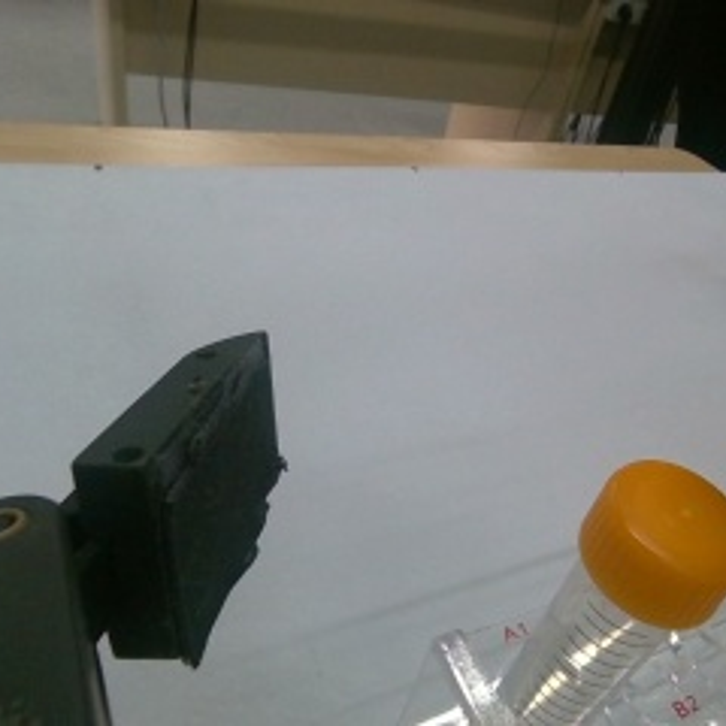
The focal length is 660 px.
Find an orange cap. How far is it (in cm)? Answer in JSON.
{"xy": [663, 527], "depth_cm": 8.5}
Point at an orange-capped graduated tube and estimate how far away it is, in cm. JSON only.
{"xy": [654, 576], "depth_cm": 8.3}
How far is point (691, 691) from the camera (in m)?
0.127
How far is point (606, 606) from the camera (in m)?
0.090
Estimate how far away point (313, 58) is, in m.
1.524
